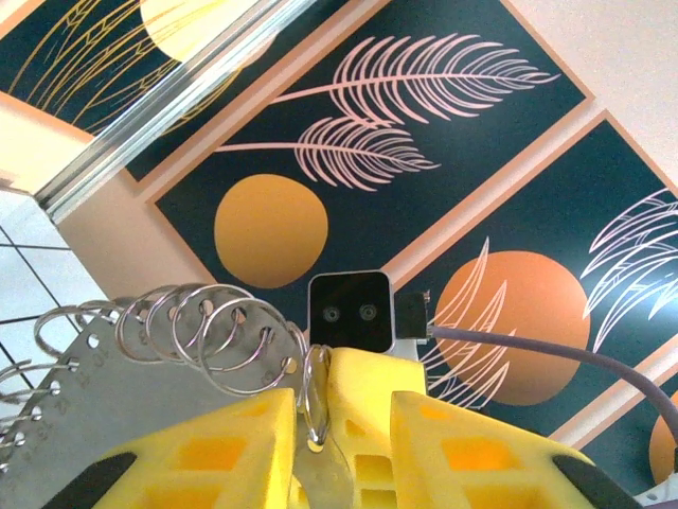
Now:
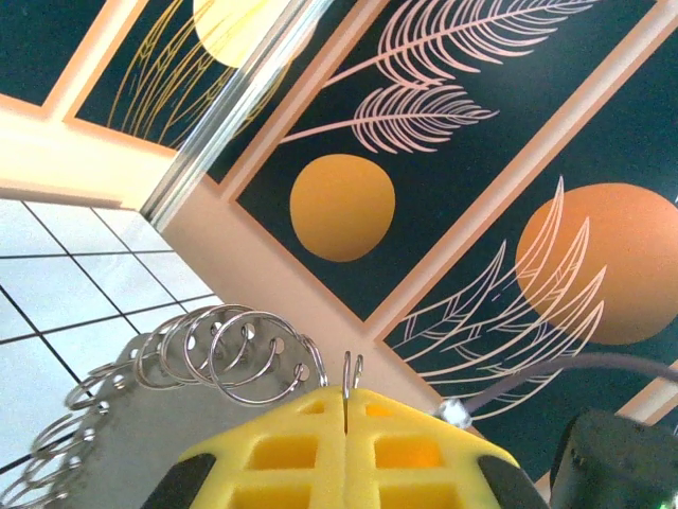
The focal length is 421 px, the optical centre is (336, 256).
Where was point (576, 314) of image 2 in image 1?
[483, 372]
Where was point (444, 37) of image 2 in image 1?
[399, 82]
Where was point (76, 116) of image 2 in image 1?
out of view
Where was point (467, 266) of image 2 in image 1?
hidden
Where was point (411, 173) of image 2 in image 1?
[348, 209]
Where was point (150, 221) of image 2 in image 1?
[47, 209]
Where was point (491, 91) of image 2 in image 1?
[435, 144]
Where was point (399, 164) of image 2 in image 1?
[337, 198]
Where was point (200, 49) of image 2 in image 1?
[142, 32]
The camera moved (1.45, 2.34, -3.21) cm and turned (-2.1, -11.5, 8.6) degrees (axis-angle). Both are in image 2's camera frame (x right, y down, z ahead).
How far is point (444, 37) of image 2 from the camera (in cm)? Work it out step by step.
Same point in image 1: (399, 82)
Lens distortion: small
Corrected for the turn = (399, 82) rotated by (2.1, 11.5, -8.6) degrees = (460, 41)
Shift in x = 460 − 444 = 16 px
Pixels from centre = 460 − 336 = 124 px
Depth = (focal length × move right − pixels from centre × move ahead) / shift = (421 × 1.45 − 124 × (-3.21)) / 16 = (610.45 − (-398.04)) / 16 = 1008.49 / 16 = 63.0 cm
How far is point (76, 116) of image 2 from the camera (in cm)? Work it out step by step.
Same point in image 1: out of view, so can't triangulate
Estimated depth ≈ 51.8 cm
